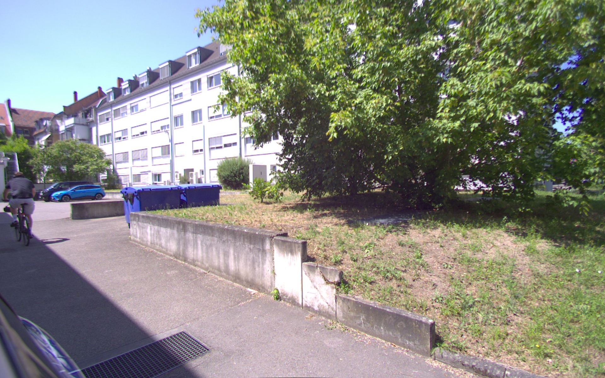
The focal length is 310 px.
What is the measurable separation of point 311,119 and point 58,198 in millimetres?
30233

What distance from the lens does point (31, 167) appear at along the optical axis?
1712 inches

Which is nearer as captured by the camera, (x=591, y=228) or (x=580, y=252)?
(x=580, y=252)

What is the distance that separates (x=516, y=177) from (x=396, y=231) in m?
3.17

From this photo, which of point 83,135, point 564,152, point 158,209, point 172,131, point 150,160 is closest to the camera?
point 564,152

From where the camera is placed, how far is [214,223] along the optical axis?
5049 mm

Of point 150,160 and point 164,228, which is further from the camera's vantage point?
point 150,160

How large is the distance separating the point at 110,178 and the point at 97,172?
243 cm

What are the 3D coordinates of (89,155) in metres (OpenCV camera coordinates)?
(-28.37, -4.25, 42.85)

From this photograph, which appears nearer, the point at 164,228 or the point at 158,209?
the point at 164,228

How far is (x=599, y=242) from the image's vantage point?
158 inches

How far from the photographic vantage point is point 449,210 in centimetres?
617

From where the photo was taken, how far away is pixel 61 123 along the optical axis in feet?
181

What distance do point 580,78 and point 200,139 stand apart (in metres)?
31.7

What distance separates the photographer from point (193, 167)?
3339 cm

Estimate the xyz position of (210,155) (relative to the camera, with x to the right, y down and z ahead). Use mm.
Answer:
(-8766, -3225, 31671)

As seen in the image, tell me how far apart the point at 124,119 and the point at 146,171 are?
9.23 m

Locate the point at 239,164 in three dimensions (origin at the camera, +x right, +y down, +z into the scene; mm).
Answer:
(-4122, -1631, 22198)

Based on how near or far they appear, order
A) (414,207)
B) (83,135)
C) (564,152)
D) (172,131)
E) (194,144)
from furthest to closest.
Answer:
(83,135)
(172,131)
(194,144)
(414,207)
(564,152)

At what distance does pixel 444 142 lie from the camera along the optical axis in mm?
4905

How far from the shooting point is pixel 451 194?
251 inches

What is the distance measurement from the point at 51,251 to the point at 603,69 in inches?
377

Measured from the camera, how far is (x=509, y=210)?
5.56 meters
